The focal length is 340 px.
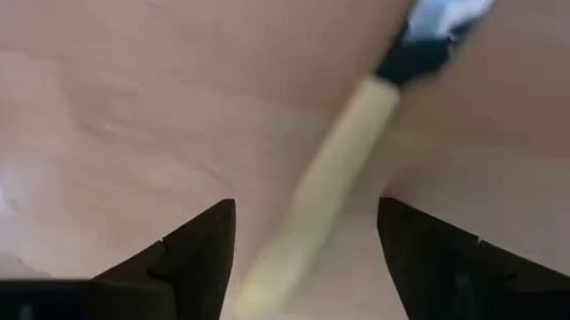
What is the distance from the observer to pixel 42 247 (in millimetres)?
197

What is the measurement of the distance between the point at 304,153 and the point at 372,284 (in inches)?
2.27

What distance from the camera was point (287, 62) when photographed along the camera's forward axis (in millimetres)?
102

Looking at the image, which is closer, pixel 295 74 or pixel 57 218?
pixel 295 74

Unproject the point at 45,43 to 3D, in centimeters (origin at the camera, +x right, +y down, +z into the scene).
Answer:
(-9.5, -4.6, 12.8)

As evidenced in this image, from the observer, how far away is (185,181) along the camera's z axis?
0.446 feet

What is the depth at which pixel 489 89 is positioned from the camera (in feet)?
0.291

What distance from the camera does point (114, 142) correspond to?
13.9 centimetres

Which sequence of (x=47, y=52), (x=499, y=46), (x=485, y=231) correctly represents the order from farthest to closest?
(x=47, y=52) > (x=485, y=231) > (x=499, y=46)

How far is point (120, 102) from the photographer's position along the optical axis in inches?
5.08

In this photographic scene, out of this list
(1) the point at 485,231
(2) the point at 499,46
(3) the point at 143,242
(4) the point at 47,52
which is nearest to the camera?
(2) the point at 499,46

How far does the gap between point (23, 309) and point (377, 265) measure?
0.362 feet

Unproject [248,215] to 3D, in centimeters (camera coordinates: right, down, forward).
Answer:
(-1.5, 2.2, 13.3)

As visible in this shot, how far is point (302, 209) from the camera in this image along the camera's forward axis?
0.112 m

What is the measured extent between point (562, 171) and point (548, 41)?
0.035 m

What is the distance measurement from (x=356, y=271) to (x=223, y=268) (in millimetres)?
59

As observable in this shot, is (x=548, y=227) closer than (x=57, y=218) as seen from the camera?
Yes

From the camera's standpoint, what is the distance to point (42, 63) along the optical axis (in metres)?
0.133

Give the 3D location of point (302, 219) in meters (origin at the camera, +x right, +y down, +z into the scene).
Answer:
(0.006, 0.020, 0.113)

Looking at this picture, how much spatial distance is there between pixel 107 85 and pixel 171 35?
38 mm

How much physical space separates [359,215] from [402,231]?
2.6 cm

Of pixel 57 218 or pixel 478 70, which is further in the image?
pixel 57 218

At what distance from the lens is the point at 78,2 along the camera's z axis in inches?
4.54
